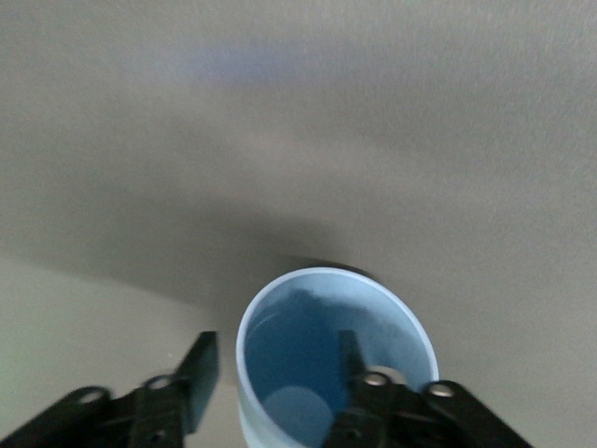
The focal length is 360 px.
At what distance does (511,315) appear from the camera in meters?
0.184

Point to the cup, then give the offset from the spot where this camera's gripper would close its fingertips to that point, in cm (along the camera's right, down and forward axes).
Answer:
(308, 374), offset (1.4, 1.3, 2.1)

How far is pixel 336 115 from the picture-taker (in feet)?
0.437

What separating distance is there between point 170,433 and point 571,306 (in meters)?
0.190

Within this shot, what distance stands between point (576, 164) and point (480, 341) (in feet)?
0.348

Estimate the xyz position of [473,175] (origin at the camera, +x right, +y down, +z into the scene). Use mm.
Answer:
(68, -21, 143)

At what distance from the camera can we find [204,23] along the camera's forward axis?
0.119 meters

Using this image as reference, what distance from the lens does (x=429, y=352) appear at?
0.143 metres

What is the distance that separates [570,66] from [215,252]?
0.514 feet

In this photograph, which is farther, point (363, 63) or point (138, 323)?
point (138, 323)

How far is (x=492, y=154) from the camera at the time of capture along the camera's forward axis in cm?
13.7

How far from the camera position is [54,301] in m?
0.207

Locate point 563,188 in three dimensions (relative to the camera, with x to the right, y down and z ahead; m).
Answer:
(0.104, -0.016, 0.142)

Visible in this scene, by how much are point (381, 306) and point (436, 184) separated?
0.055 meters

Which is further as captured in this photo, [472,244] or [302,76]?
[472,244]

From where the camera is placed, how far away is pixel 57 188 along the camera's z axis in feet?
0.530

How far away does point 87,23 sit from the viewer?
0.400 ft

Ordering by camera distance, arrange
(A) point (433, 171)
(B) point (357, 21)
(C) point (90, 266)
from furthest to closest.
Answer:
(C) point (90, 266), (A) point (433, 171), (B) point (357, 21)
